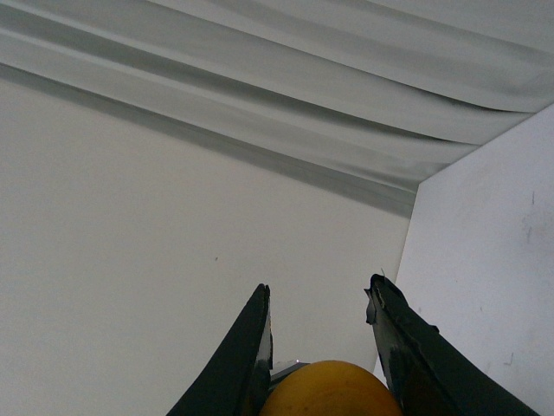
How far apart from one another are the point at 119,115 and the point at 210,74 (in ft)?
1.23

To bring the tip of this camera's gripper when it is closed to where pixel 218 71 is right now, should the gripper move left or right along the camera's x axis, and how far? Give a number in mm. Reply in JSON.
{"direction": "left", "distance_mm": 104}

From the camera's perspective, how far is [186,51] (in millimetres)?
530

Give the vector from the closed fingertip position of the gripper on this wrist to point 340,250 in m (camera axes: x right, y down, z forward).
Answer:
(0.142, 0.067, 0.721)

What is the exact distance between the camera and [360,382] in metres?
0.08

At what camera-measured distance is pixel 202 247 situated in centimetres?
80.7

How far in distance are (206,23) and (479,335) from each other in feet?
1.89

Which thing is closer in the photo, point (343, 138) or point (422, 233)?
point (343, 138)

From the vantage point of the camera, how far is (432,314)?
617 mm

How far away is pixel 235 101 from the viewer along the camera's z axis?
2.097ft

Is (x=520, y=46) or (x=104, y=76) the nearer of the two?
(x=520, y=46)

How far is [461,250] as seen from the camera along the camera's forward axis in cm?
58.5

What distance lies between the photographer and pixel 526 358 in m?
0.39

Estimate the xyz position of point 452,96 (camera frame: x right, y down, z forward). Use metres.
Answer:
(0.250, -0.165, 0.489)

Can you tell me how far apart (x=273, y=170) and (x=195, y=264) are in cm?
29.0

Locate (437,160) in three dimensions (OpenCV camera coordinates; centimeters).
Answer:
(32.8, -10.6, 70.3)

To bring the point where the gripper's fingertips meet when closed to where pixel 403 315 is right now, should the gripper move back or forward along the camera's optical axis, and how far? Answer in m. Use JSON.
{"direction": "back", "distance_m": 0.020}

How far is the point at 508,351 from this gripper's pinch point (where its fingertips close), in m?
0.45

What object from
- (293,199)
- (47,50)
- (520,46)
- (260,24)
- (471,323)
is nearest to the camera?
(520,46)

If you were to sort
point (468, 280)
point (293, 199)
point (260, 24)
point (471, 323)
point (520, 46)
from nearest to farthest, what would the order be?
1. point (520, 46)
2. point (260, 24)
3. point (471, 323)
4. point (468, 280)
5. point (293, 199)

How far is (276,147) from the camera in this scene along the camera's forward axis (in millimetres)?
815

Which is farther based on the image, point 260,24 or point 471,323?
point 471,323

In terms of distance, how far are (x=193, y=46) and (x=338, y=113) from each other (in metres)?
0.26

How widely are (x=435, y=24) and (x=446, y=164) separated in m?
0.39

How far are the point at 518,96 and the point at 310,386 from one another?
542mm

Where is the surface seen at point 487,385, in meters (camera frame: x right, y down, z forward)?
(0.038, 0.031, 0.062)

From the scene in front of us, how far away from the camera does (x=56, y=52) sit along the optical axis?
0.64 m
